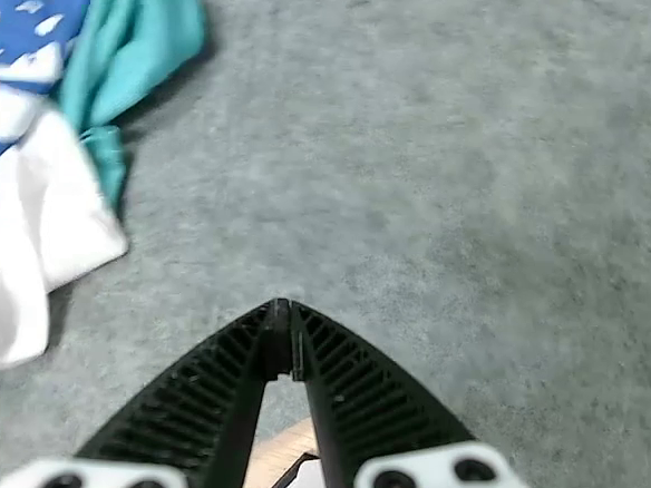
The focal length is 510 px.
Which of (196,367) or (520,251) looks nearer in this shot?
(196,367)

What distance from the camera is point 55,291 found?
263 mm

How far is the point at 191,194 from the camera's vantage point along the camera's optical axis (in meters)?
0.259

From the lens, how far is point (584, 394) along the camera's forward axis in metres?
0.237

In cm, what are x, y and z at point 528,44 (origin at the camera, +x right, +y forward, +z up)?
(9.9, 25.0, 9.8)

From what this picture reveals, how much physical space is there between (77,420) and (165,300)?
2.99 inches

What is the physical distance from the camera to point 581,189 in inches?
9.57

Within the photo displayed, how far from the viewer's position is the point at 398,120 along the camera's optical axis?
25.3 centimetres

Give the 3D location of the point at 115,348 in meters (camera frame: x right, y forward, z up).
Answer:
(-0.108, 0.258, -0.053)

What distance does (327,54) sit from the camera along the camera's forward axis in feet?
0.847

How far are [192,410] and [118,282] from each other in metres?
0.188

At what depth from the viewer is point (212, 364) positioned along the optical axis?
0.104 m

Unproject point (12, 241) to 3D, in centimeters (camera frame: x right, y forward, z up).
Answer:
(-15.1, 24.0, 0.1)

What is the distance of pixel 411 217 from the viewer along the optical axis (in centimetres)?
24.9

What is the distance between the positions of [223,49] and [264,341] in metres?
0.195

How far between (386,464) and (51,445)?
0.245 m

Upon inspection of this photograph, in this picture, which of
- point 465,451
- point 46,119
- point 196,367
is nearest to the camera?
point 465,451

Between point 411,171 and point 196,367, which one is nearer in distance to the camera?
point 196,367

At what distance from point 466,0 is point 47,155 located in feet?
0.720

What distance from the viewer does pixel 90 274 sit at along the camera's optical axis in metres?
0.262

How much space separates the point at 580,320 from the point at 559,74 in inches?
4.64

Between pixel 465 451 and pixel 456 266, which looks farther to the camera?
pixel 456 266

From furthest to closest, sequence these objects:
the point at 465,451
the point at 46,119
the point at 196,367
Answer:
the point at 46,119 → the point at 196,367 → the point at 465,451
